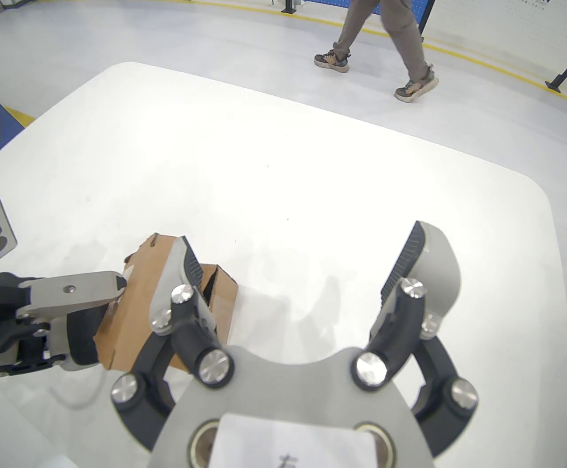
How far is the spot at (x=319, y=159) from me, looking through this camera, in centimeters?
Its depth is about 35.7 cm.
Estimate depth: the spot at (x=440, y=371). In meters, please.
Somewhere near 0.068 m.
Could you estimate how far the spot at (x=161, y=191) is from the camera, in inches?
Somewhere near 12.4 in.
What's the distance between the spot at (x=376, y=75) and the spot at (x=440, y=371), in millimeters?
Roughly 2323 mm in a straight line.
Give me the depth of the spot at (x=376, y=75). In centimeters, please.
Its depth is about 183.8 cm.
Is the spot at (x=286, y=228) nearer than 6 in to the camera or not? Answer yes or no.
no
